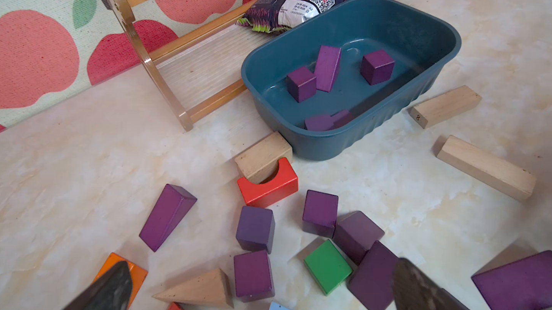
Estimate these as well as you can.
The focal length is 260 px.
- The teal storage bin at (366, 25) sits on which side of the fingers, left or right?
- Right.
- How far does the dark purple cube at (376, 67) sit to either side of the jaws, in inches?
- 6.0 in right.
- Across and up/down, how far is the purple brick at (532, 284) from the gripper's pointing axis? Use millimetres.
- 207 mm right and 101 mm down.
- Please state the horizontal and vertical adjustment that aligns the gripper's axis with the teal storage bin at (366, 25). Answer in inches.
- 6.5 in right and 1.4 in up.
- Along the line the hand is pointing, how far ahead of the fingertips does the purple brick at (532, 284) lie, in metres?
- Around 0.060 m.
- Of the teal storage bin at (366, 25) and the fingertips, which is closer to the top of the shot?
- The teal storage bin at (366, 25).
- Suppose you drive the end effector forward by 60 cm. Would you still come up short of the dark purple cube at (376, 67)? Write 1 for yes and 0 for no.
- 0
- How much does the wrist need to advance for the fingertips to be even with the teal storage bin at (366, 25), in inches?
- Around 13.8 in.
